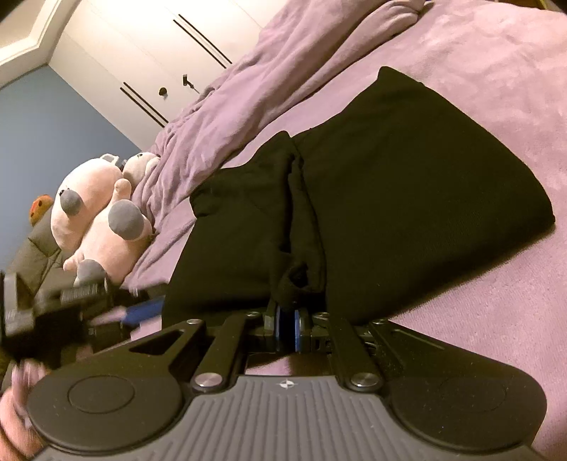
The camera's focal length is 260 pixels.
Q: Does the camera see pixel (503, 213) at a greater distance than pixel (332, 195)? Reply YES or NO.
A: NO
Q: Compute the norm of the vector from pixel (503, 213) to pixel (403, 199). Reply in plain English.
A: The actual distance between pixel (503, 213) and pixel (403, 199) is close to 2 inches.
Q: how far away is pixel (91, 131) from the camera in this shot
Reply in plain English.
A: From the viewpoint of this photo, pixel (91, 131) is 71 inches away.
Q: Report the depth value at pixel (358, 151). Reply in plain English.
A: In camera coordinates, pixel (358, 151) has a depth of 7 inches.
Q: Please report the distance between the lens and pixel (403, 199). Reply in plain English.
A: The camera is separated from pixel (403, 199) by 5 inches.
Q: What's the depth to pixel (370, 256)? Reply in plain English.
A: The estimated depth of pixel (370, 256) from the camera is 5 inches.
